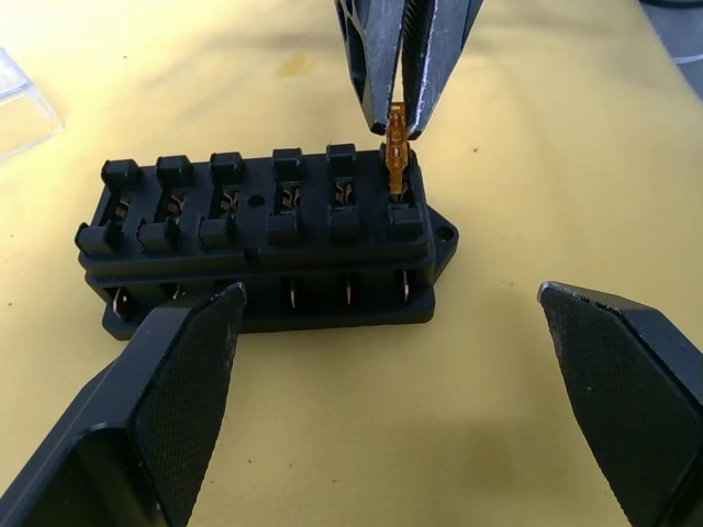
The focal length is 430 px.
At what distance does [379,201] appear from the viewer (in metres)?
0.113

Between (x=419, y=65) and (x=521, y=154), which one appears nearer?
(x=419, y=65)

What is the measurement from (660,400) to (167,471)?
2.89 inches

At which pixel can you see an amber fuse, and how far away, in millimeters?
(395, 154), 103 millimeters

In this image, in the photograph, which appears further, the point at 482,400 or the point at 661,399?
the point at 482,400

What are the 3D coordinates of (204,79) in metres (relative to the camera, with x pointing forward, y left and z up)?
(0.193, 0.066, 0.083)

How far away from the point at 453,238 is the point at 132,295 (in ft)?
0.304

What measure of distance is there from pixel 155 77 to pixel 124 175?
99 mm

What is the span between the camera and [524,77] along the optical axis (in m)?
0.186

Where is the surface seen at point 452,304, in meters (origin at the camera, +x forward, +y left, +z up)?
(0.126, -0.029, -0.012)

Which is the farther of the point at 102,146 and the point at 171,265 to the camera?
the point at 102,146

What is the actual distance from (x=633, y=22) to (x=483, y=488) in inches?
9.11

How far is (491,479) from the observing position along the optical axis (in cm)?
9.8

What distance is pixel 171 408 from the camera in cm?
6.5

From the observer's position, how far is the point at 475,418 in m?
0.106

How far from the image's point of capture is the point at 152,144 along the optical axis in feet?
0.560

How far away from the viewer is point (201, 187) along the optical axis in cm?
12.3

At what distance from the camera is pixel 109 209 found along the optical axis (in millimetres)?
121
